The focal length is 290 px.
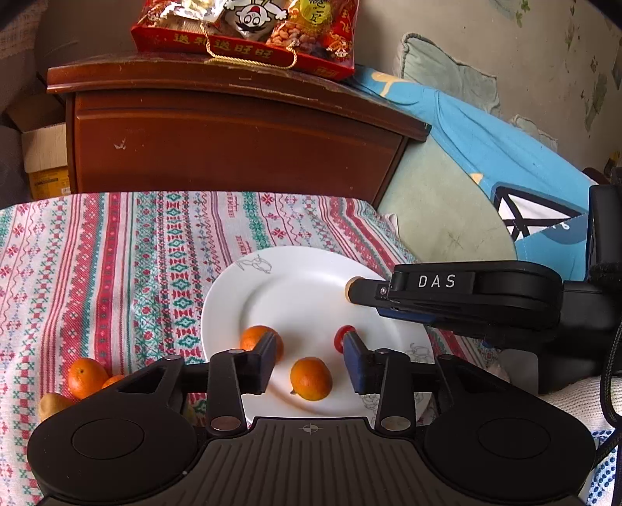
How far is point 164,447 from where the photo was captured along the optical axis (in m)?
0.05

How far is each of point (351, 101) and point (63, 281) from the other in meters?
0.35

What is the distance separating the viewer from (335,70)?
17.30 inches

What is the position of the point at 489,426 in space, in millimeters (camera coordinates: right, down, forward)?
(41, 36, 51)

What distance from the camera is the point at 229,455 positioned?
0.05m

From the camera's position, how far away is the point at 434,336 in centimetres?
27.5

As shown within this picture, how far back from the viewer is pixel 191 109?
25.4cm

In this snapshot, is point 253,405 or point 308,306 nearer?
point 253,405

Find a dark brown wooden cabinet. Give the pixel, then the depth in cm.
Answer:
(233, 136), 29.6 cm

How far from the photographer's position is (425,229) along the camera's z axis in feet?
1.27

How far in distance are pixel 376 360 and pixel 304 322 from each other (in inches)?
5.55

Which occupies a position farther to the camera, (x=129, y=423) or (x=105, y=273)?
(x=105, y=273)

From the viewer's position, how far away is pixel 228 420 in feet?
0.20

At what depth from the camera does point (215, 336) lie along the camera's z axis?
7.67 inches

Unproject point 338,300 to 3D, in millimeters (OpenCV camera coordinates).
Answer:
(25, 30, 276)

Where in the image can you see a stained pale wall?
(505,46)

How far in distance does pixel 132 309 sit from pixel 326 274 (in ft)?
0.61

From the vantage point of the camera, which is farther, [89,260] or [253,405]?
[89,260]

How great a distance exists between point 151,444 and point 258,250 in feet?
0.85

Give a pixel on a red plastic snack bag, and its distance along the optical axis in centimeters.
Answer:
(248, 27), 33.8 centimeters
